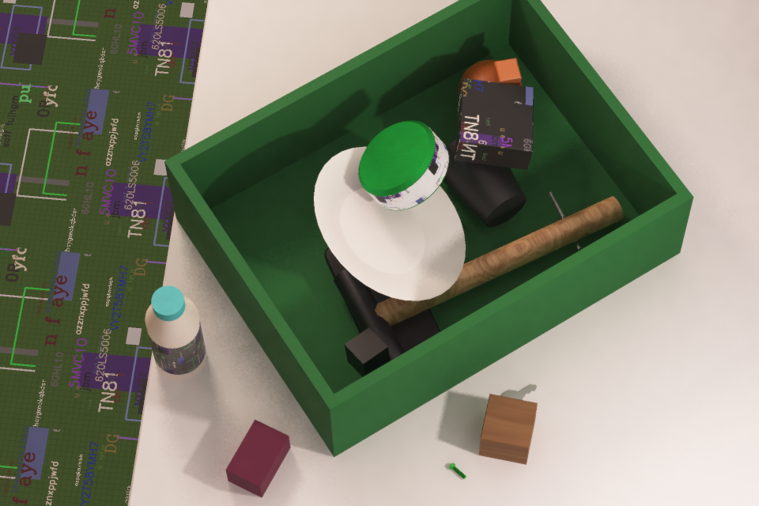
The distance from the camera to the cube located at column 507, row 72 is 223 cm.
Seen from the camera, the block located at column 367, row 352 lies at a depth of 212 cm.
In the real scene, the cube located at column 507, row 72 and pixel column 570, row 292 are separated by 23 cm, point to point.
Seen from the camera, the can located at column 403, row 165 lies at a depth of 214 cm.
